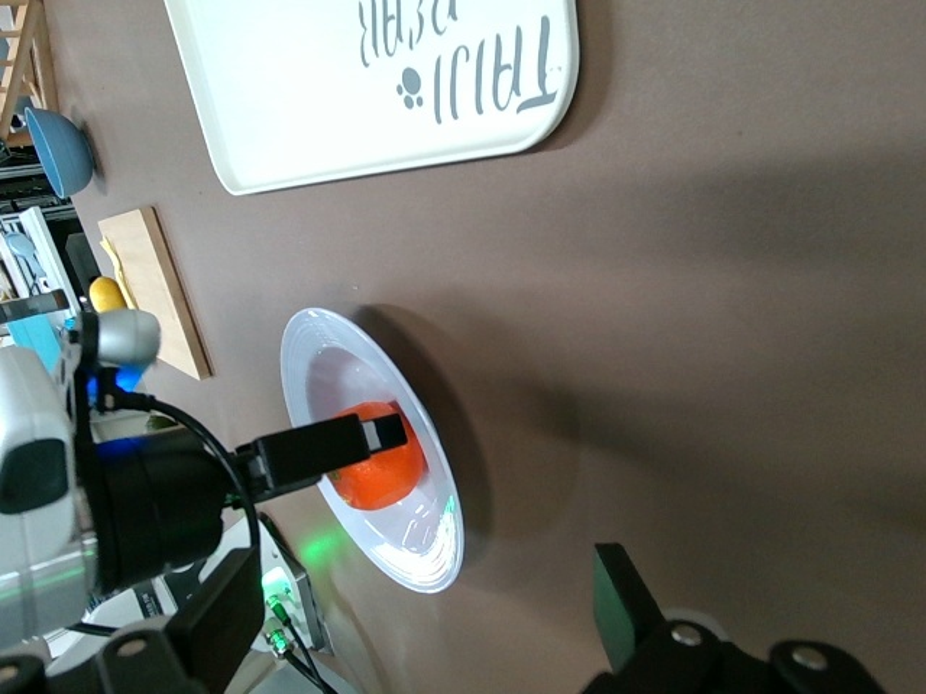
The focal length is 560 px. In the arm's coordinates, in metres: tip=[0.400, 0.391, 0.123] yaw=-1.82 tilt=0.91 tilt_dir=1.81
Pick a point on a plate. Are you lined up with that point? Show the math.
Plate: pixel (326, 362)
Spot straight below the gripper: (659, 394)
Offset right in the picture ≈ -0.247 m
Offset up in the picture ≈ -0.076 m, ignoring height (the point only appears above the landing spot because of the viewpoint)
Picture right, in the arm's axes = (cos(yaw), sin(yaw)) = (cos(-1.82), sin(-1.82)) = (-0.247, -0.969)
Picture up, in the arm's axes = (-sin(yaw), cos(yaw)) = (0.969, -0.247)
Move = offset right · picture right + offset up · picture up = -0.247 · (-0.247, -0.969) + (-0.076) · (0.969, -0.247) = (-0.013, 0.258) m
Goal = tip + move = (0.400, 0.391) + (-0.013, 0.258) = (0.387, 0.649) m
Length of the move = √((-0.013)² + 0.258²) = 0.258 m
Lined up (within 0.02 m)? 0.258 ≥ 0.02, so no
